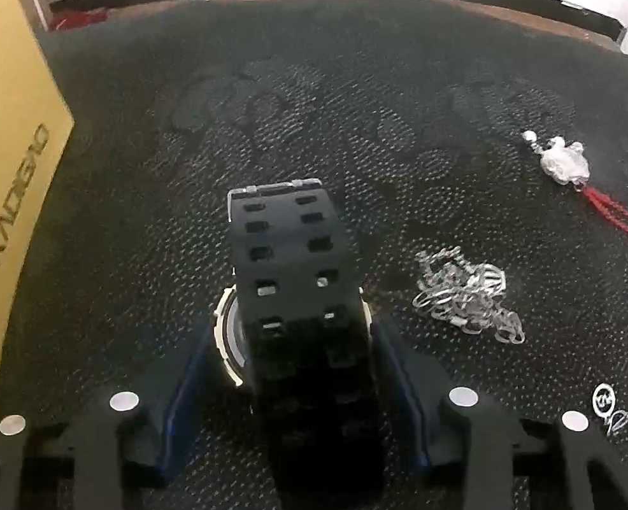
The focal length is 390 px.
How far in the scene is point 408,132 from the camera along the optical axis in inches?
6.94

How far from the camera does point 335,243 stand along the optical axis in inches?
4.17

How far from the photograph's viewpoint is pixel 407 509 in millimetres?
100

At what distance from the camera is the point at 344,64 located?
0.670 ft

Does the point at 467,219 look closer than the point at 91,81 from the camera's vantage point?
Yes

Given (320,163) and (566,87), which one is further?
(566,87)

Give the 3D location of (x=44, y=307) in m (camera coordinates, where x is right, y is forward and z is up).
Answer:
(-0.106, 0.128, -0.023)

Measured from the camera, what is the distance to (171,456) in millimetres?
69

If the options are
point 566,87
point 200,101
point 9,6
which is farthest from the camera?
point 566,87

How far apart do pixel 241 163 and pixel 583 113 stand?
8.39 inches

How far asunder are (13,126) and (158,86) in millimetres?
93

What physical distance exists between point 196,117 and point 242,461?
0.512 feet

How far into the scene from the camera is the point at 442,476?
6.7 cm

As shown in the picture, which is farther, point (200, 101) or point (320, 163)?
point (200, 101)

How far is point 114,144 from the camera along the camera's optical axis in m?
0.172

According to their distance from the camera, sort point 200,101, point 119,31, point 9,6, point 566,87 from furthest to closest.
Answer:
point 119,31
point 566,87
point 200,101
point 9,6

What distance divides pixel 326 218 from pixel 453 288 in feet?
0.194

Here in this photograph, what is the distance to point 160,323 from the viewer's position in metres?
0.128

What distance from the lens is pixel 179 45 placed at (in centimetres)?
21.8

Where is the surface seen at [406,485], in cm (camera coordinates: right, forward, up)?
(2.9, 10.4, -7.2)

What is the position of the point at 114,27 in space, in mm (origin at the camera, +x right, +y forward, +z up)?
(-157, 241, 179)

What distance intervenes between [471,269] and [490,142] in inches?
2.97

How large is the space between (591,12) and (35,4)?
2.180 m
